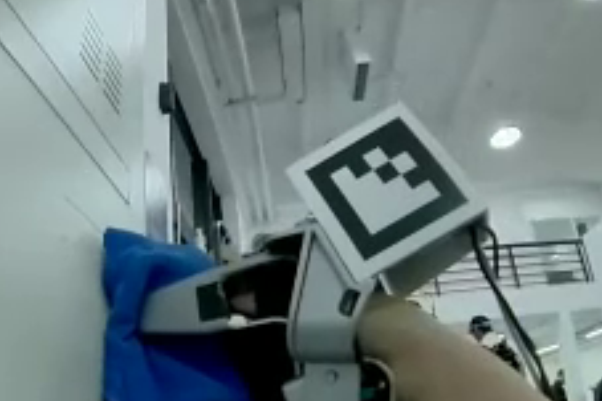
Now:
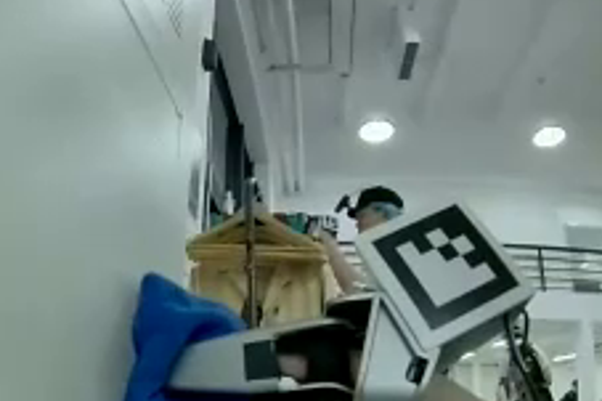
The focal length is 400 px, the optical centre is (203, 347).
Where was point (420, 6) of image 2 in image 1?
[367, 26]
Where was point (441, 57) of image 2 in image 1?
[392, 73]
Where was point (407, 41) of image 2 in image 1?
[357, 62]
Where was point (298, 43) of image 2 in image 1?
[252, 76]
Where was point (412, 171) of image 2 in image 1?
hidden
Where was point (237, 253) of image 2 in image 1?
hidden
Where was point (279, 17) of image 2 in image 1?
[231, 52]
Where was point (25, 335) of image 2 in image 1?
out of view
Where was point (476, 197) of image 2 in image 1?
hidden
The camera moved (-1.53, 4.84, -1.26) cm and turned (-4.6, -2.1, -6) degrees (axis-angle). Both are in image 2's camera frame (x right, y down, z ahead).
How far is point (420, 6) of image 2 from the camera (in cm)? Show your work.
In image 1: (367, 26)
Lens distortion: too large to triangulate
Estimated depth: about 302.4 cm
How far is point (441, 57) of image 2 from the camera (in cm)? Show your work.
In image 1: (392, 73)
Lens distortion: too large to triangulate
Estimated depth: about 345.1 cm
